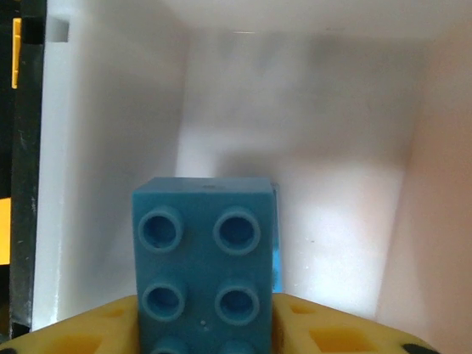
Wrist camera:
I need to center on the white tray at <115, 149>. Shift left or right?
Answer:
Left.
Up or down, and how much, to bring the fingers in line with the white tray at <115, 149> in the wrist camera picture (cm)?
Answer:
3.4 cm up.
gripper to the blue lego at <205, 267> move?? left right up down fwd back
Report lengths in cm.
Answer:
0.1 cm left, 2.2 cm up, 0.9 cm back.
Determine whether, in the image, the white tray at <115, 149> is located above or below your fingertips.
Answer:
Above.
